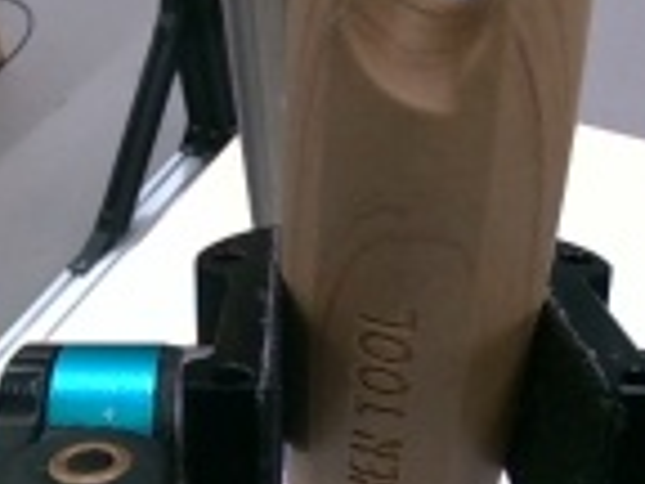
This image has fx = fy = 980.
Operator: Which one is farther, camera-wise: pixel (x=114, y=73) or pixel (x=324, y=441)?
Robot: pixel (x=114, y=73)
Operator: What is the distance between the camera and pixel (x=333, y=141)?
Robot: 0.08 metres
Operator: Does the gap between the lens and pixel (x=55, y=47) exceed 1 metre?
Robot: yes
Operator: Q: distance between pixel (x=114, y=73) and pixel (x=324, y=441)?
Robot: 1.82 metres
